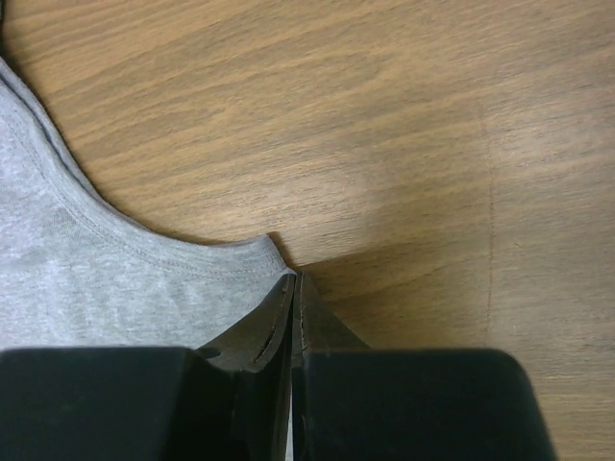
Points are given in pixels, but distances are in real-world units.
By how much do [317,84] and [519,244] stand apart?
89 millimetres

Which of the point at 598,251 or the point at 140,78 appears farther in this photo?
the point at 140,78

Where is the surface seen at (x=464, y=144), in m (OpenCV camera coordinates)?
(0.052, -0.030, 0.126)

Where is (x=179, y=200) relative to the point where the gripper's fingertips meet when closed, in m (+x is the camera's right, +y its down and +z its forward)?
(-0.050, -0.033, 0.013)

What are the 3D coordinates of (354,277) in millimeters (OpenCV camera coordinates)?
(17, 17, 145)

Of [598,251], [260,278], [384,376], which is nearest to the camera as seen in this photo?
[384,376]

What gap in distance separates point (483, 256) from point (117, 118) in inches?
6.24

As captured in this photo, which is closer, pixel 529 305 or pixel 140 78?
pixel 529 305

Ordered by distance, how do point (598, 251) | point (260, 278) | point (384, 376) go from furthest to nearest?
point (260, 278) > point (598, 251) > point (384, 376)

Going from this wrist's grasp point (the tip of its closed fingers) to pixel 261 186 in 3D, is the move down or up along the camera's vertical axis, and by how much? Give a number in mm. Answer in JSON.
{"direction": "up", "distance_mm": 38}

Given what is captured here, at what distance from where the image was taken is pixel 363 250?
5.60 inches

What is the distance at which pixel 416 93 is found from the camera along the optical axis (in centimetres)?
12.8

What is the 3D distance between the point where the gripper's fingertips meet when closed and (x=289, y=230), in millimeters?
21

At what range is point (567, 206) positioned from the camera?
12.0 centimetres

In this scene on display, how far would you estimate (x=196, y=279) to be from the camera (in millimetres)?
165

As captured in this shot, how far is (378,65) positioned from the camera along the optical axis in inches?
5.12

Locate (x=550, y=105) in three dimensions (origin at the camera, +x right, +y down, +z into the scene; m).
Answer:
(0.075, -0.040, 0.117)

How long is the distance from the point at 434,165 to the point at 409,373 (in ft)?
0.359

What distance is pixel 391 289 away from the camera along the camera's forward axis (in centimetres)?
14.2

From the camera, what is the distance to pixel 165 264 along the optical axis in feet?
0.553

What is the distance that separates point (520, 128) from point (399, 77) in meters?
0.043

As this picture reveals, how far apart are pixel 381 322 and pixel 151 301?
10.4 cm

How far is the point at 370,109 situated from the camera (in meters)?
0.133

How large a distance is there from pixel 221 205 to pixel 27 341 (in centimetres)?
14.4

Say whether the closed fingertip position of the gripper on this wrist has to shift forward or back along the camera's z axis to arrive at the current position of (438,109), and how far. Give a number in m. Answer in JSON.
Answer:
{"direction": "back", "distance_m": 0.022}

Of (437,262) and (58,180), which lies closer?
(437,262)

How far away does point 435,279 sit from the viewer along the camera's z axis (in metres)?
0.136
